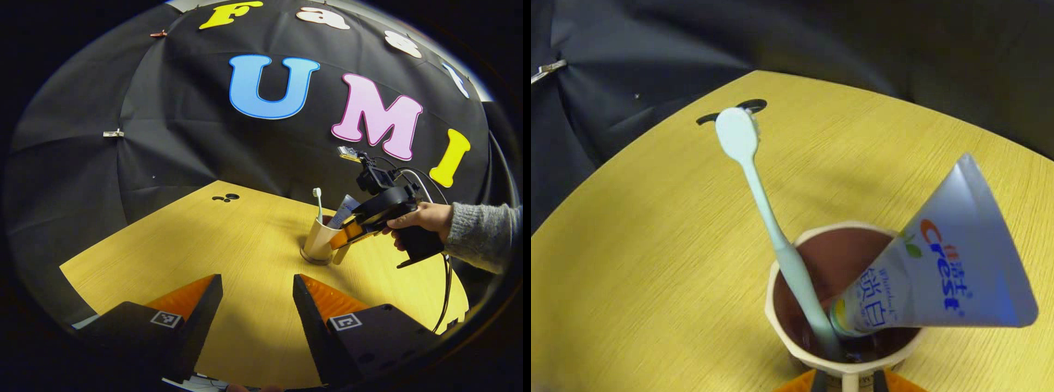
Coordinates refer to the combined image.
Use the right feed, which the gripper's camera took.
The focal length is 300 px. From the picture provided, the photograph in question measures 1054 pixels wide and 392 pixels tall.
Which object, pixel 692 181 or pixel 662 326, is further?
pixel 692 181

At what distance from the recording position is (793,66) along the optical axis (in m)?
0.498

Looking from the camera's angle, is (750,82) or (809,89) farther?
(750,82)

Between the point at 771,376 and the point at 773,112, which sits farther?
the point at 773,112

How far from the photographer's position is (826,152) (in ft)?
1.152

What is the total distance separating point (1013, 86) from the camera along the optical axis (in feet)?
0.841

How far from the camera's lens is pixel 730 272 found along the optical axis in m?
0.255

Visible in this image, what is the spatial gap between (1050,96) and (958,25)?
139mm

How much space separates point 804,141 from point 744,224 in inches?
6.07

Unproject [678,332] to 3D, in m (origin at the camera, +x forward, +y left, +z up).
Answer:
(0.219, 0.106, -0.127)

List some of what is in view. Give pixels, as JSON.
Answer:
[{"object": "cream cup", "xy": [784, 336]}, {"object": "white toothpaste tube", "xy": [948, 270]}, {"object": "pale green toothbrush", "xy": [761, 196]}]

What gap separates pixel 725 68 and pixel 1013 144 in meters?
0.565

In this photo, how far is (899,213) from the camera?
26.7 cm

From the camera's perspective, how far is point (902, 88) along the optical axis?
0.396m

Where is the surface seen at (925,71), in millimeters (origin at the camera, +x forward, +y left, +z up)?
(339, -166, 198)

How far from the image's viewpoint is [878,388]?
0.102m

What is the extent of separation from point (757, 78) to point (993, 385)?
2.118 ft

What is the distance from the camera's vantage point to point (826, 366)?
118 mm
